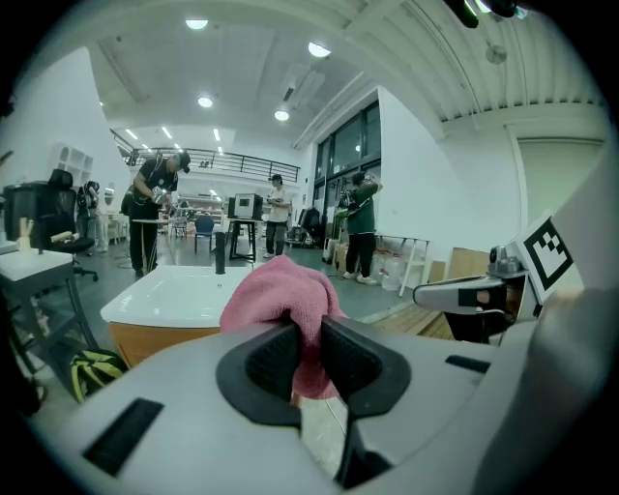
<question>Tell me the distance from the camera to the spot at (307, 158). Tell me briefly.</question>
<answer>562 centimetres or so.</answer>
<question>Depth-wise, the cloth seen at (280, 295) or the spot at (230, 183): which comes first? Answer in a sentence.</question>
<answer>The nearer one is the cloth seen at (280, 295).</answer>
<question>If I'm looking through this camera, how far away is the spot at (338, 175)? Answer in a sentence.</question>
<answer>I'd estimate 434 centimetres.</answer>
